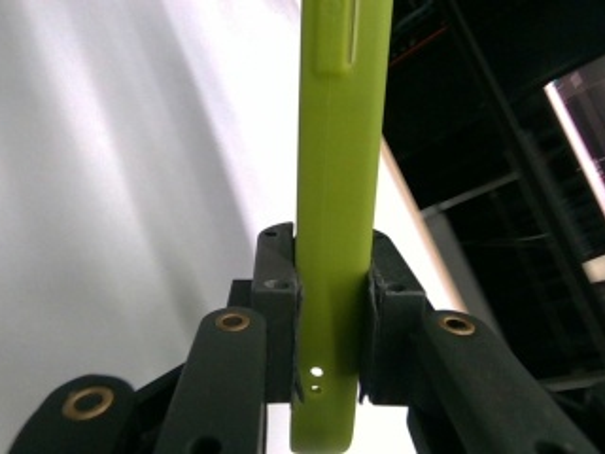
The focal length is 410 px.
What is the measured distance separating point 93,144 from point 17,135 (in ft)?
0.088

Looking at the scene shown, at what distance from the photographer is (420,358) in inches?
2.67

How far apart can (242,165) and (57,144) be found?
10.1 cm

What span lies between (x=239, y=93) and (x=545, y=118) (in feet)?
3.709

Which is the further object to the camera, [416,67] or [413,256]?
[416,67]

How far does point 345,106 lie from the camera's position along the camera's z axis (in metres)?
0.073

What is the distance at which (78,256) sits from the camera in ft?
0.442

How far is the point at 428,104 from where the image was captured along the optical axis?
1.390 m

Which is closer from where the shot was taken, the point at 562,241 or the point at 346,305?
the point at 346,305

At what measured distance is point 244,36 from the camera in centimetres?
28.6

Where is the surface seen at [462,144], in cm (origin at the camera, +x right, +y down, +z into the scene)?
(51.8, -26.8, 136.4)

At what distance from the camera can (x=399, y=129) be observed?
1.427 m

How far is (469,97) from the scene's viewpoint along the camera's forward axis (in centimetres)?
130.7

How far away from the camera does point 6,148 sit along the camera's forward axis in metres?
0.128

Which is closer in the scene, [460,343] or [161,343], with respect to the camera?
[460,343]

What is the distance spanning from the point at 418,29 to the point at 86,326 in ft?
4.919

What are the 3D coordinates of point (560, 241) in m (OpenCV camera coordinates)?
(0.536, 0.030, 0.881)

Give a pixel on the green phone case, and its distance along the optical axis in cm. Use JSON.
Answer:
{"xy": [339, 190], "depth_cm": 7.7}
